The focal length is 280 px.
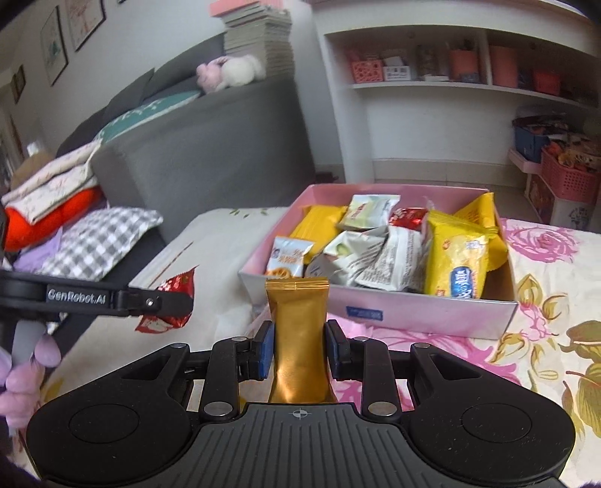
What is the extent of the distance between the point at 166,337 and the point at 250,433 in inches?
10.93

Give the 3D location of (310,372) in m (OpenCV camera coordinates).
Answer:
(0.004, 0.049, 0.114)

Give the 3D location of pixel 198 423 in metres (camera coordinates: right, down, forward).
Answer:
(-0.023, 0.038, 0.053)

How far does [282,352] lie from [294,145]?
3.294 feet

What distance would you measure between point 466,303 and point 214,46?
3.631 ft

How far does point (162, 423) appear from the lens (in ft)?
0.157

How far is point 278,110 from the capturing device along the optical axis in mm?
874

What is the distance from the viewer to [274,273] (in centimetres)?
28.8

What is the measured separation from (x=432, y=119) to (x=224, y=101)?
2.651 ft

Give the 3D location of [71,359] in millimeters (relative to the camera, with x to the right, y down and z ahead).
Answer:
(-323, 140, 276)

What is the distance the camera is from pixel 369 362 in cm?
7.9

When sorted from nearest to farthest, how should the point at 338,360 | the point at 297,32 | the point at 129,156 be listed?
the point at 338,360 → the point at 129,156 → the point at 297,32

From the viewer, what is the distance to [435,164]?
3.436 feet

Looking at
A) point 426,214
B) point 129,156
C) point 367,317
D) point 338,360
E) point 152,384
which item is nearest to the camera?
point 152,384

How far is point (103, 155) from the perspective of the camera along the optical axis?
457 mm

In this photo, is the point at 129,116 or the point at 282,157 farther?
the point at 282,157

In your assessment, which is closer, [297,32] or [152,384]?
[152,384]

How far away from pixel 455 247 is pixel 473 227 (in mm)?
28

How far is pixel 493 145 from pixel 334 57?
0.749 m

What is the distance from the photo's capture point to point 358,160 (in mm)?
910

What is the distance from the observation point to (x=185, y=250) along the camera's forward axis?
421 mm

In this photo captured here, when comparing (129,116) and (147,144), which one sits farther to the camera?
(129,116)

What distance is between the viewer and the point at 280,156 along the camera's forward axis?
0.926 meters
